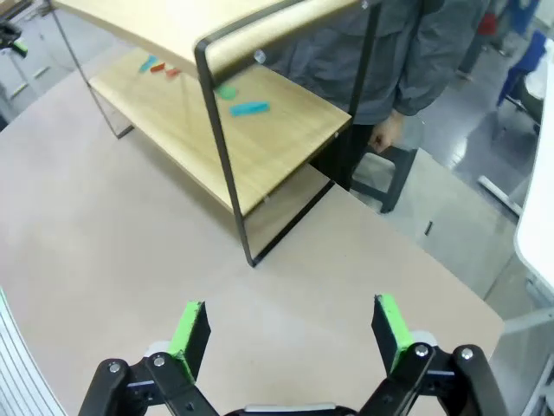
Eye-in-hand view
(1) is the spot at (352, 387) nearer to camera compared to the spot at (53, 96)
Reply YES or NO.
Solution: YES
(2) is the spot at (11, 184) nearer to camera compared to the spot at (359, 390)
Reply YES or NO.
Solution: NO
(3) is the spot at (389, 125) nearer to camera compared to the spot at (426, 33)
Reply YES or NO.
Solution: NO
